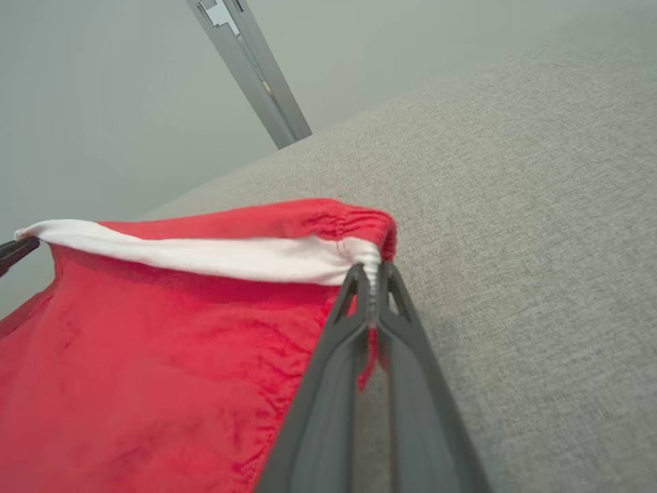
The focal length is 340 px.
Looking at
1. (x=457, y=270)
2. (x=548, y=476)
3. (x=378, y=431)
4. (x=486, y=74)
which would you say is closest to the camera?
(x=548, y=476)

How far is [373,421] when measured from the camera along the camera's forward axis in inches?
4.87

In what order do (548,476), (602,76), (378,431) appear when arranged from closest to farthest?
(548,476), (378,431), (602,76)

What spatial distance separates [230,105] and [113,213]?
336 mm

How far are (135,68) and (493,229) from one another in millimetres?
618

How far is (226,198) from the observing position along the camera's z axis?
31.1 centimetres

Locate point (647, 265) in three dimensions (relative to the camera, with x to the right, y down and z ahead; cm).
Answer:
(12.5, 0.7, 11.9)

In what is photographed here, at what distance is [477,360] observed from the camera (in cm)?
12.4

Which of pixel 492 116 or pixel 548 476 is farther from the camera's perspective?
pixel 492 116

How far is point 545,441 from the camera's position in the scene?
0.100 metres

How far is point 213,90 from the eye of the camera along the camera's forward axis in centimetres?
58.7

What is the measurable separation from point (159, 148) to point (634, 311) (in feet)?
2.308

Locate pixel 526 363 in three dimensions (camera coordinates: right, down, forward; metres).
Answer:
(0.072, 0.043, 0.116)

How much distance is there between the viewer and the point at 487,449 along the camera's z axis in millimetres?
105

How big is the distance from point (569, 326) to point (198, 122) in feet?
2.113

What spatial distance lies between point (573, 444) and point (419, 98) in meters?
0.290

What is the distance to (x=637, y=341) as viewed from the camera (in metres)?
0.105

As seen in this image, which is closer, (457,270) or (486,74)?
(457,270)

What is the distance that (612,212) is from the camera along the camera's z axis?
140 mm

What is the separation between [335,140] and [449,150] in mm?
124

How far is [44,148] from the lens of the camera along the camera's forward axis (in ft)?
2.043

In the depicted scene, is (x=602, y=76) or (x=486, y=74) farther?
(x=486, y=74)

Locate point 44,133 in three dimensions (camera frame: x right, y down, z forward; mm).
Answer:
(-485, -195, 607)
